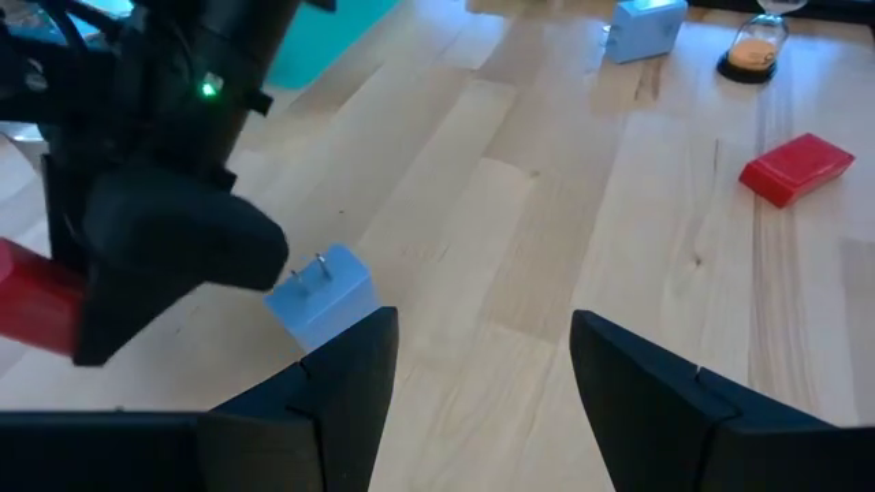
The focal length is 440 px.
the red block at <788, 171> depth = 11.4 inches
